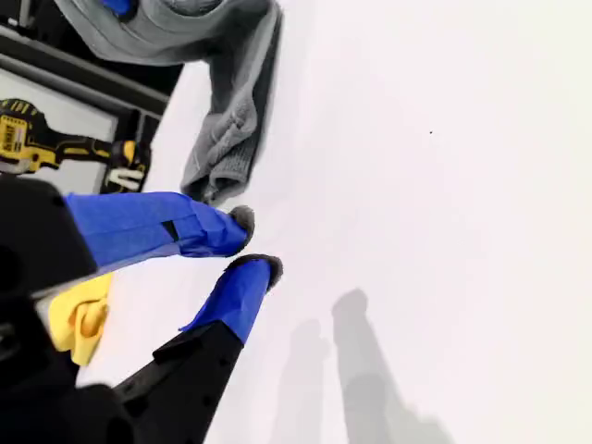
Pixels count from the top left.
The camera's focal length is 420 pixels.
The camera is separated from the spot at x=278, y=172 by 24.3 cm.
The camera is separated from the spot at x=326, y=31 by 24.3 cm.
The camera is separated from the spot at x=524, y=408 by 10.3 cm.
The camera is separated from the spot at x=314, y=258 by 19.3 cm.
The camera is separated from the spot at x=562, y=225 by 10.7 cm.
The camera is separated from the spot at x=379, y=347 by 14.7 cm.
